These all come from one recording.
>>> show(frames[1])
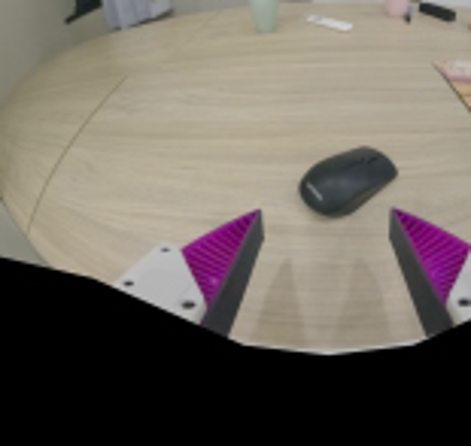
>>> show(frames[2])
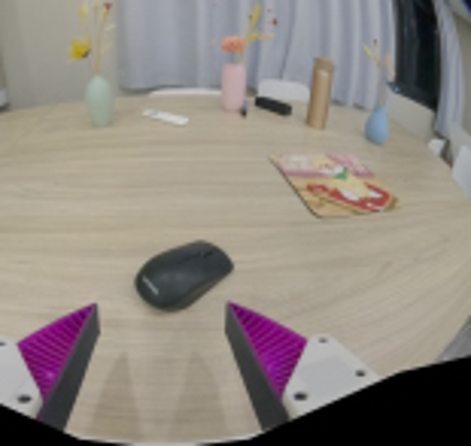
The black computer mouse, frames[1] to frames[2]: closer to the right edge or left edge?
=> left edge
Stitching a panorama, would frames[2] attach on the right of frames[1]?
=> yes
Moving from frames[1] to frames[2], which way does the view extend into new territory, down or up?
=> up
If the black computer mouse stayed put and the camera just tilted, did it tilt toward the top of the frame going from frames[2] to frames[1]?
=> no
